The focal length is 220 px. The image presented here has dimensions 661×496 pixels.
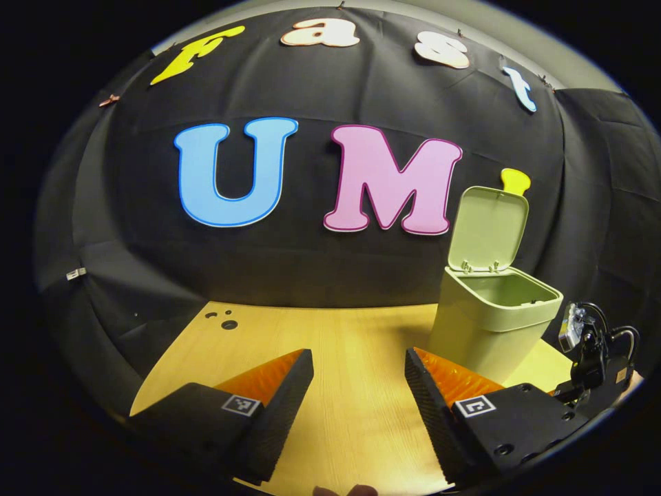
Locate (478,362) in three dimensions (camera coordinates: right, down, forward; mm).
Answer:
(231, 209, 250)

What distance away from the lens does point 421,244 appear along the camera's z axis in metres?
0.584

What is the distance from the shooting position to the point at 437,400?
0.069 m

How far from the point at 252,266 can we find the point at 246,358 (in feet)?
0.927

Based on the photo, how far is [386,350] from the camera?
1.589 feet

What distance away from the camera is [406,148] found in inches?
19.34

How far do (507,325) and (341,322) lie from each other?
46.6 cm

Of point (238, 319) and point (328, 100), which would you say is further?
point (238, 319)

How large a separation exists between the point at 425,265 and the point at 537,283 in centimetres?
34.5

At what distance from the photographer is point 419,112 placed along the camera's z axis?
45.4cm

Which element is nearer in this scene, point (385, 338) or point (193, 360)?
point (193, 360)

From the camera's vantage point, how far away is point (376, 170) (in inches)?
20.01

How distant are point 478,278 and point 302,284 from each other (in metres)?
0.464

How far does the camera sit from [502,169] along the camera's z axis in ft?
1.655

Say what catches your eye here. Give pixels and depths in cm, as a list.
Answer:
- light green plastic garbage bin (491, 320): 22.8 cm
- pale wooden tabletop (357, 344): 51.5 cm

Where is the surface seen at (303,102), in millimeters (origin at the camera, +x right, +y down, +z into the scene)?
(-82, -409, 434)

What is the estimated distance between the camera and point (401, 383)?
1.212ft
